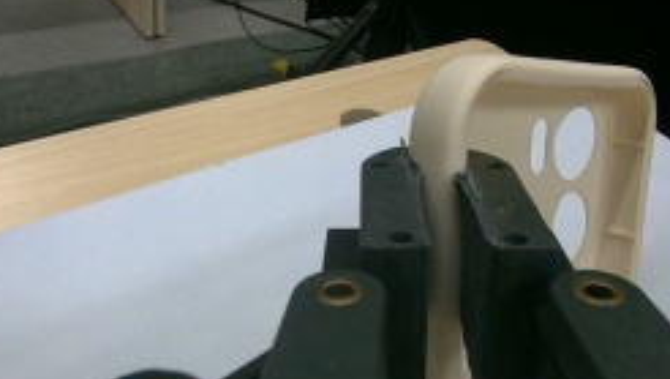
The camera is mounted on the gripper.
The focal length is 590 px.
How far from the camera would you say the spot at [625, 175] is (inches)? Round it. About 7 in
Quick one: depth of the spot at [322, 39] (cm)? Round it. About 189 cm
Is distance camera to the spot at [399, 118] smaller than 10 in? No
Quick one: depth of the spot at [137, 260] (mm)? About 350 mm
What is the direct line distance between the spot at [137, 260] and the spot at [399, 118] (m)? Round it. About 0.25 m
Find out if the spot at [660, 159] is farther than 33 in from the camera No
